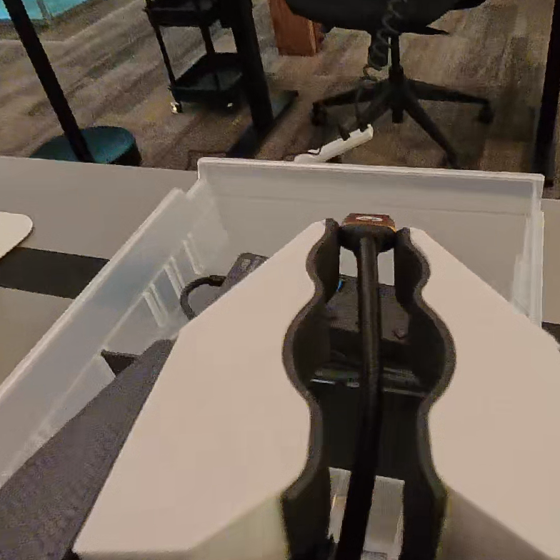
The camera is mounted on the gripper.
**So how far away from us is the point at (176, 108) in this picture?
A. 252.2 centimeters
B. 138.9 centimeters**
A.

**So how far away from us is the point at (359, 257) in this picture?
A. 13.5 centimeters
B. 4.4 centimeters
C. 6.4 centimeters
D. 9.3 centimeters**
A.

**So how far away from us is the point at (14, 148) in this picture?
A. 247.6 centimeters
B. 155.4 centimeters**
A.

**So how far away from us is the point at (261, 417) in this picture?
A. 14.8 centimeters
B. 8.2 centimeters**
B.

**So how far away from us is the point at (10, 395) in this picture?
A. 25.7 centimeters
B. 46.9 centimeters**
A.

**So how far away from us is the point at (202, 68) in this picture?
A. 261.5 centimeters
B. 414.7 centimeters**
A.

